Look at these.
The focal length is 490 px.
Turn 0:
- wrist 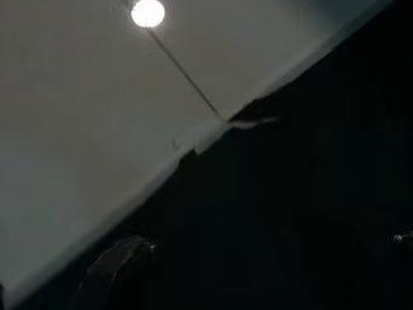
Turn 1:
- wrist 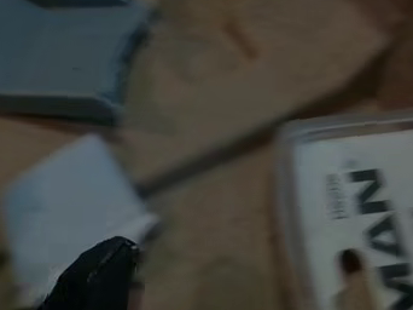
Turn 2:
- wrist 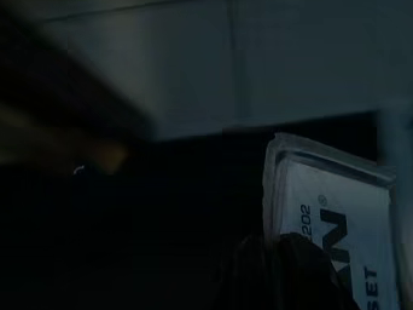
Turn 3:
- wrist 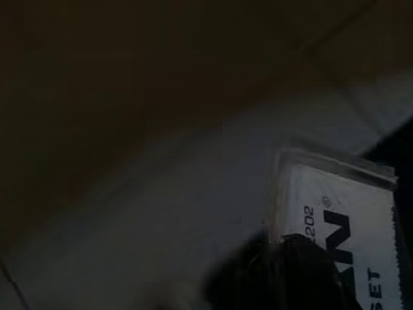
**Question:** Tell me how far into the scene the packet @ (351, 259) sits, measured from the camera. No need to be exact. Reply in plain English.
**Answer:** Somewhere near 13 centimeters.

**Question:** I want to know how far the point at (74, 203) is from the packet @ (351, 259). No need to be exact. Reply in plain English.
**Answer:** Around 74 centimeters, point to point.

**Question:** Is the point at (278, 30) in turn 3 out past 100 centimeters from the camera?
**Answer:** no

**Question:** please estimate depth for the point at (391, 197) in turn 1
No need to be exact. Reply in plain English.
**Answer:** 13 centimeters.

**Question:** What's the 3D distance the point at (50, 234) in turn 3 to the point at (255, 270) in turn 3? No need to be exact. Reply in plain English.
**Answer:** Roughly 78 centimeters in a straight line.

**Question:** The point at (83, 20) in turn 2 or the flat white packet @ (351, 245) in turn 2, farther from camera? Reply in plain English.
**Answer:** The point at (83, 20) in turn 2.

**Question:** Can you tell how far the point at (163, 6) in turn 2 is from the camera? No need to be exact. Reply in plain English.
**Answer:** 76 centimeters, roughly.

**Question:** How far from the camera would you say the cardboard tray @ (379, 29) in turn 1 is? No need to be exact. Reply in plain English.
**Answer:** 16 centimeters, roughly.

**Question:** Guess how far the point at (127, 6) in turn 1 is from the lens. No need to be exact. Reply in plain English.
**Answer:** 16 centimeters or so.

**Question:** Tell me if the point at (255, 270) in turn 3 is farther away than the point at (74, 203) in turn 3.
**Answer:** no

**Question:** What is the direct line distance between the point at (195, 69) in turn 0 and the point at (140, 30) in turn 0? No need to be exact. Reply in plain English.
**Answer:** About 10 centimeters apart.

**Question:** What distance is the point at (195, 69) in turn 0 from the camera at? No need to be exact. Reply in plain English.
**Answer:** The depth is 73 centimeters.

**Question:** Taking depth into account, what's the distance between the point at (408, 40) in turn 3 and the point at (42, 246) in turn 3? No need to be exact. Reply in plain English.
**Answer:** About 69 centimeters apart.

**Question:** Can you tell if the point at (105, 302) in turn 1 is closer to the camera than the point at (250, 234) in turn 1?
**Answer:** yes

